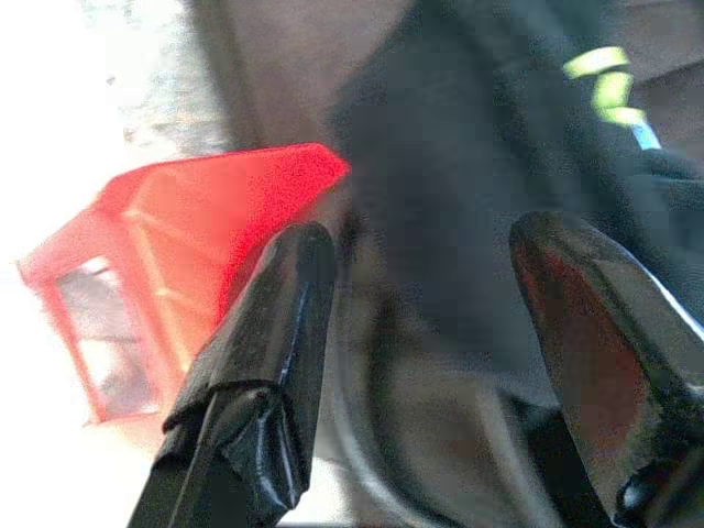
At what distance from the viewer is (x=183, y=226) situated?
14.10 inches

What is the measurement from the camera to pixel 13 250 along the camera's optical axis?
0.655 meters

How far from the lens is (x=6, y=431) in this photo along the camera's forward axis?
60.0 centimetres

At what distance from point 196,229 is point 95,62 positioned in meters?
0.652

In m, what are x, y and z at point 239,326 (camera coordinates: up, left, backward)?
(-0.010, 0.016, -0.065)

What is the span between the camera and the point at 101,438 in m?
0.666

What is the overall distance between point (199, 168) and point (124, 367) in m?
0.468

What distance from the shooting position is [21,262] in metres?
0.652

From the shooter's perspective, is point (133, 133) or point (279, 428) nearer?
point (279, 428)

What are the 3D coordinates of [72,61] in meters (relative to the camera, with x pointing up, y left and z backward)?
(0.343, 0.495, -0.786)

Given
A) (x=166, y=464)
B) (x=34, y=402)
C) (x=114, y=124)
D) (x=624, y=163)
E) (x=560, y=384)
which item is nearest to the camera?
(x=166, y=464)

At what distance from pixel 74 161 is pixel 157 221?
52.7cm

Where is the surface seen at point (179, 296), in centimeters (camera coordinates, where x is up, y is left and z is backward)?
(-3.2, 13.3, -34.5)

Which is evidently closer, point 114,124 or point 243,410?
point 243,410

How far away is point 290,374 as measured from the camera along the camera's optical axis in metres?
0.061

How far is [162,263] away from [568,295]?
1.058ft

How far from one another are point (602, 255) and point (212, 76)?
1.034 metres

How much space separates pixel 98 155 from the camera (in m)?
0.773

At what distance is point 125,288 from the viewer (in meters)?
0.351

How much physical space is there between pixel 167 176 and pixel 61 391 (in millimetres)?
478

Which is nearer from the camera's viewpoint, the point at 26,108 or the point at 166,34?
the point at 26,108

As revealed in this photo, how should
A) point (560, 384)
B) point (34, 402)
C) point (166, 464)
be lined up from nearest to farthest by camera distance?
point (166, 464) → point (560, 384) → point (34, 402)

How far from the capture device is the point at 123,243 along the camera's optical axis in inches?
13.43
